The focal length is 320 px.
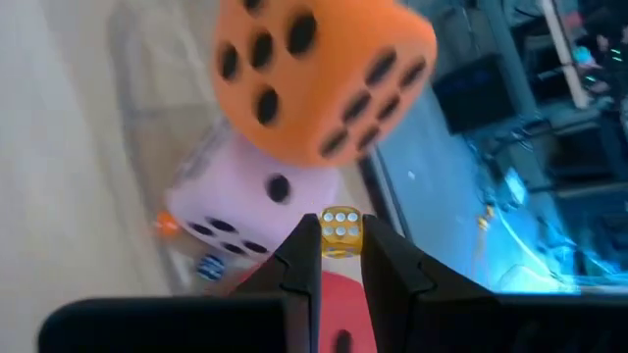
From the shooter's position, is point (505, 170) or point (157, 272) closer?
point (157, 272)

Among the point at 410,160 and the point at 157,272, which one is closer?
the point at 157,272

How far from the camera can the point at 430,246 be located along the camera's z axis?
1882 millimetres

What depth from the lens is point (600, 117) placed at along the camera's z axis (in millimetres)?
2296

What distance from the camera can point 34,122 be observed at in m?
0.179

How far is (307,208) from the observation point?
0.185 meters

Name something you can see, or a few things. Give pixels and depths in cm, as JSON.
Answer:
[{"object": "red die", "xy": [338, 319], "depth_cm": 19.5}, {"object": "pale pink die", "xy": [249, 212], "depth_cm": 17.1}, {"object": "tiny yellow die", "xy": [340, 232], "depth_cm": 10.3}]

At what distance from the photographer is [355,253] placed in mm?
103

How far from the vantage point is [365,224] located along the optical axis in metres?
0.097

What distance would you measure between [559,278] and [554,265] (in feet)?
0.460

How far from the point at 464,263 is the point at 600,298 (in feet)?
7.736

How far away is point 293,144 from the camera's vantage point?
0.473 feet

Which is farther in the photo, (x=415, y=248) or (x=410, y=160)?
(x=410, y=160)

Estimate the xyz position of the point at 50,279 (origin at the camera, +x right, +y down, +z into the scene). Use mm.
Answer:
(-139, 56, 168)

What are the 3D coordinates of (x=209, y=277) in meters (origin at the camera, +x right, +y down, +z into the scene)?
(-0.072, 0.071, 0.222)

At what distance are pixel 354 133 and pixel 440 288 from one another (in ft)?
0.343

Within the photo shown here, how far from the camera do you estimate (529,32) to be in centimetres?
218.5

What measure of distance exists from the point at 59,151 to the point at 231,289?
0.457 ft
